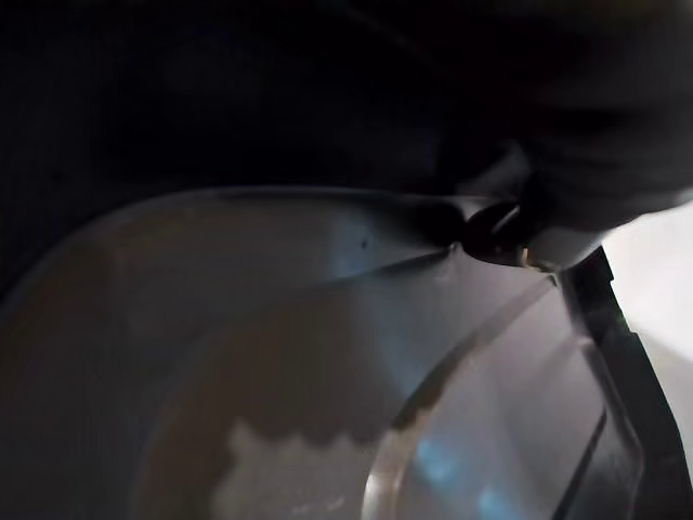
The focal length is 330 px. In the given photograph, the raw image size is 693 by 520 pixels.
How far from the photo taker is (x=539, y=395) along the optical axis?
0.154m

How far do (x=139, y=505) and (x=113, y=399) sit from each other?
0.84 inches

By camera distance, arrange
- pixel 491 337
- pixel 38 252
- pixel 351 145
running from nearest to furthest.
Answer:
pixel 38 252 < pixel 351 145 < pixel 491 337

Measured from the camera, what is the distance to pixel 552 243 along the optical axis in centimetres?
8.6

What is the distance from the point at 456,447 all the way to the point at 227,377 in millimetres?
85

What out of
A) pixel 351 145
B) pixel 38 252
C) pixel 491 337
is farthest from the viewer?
pixel 491 337

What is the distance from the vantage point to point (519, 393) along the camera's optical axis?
0.474ft

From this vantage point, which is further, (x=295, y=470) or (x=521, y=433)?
(x=521, y=433)

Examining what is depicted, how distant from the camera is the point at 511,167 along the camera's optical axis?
90mm

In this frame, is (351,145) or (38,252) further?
(351,145)

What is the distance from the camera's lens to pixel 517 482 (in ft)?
0.427

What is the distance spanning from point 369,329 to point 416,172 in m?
0.047

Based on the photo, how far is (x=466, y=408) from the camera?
12.2cm

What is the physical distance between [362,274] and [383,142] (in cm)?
3.7

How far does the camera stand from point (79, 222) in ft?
0.191

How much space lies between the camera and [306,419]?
8.4cm

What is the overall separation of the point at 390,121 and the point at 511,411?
0.128 metres

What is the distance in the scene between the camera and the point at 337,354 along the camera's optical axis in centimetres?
9.2

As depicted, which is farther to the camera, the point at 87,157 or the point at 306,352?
the point at 306,352

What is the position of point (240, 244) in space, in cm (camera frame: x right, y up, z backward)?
(-2.7, 0.6, -7.6)

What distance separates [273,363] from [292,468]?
0.086 feet

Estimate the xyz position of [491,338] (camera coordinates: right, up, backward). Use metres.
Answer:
(0.056, -0.029, -0.138)

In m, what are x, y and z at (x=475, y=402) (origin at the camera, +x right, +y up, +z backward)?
(0.045, -0.051, -0.126)
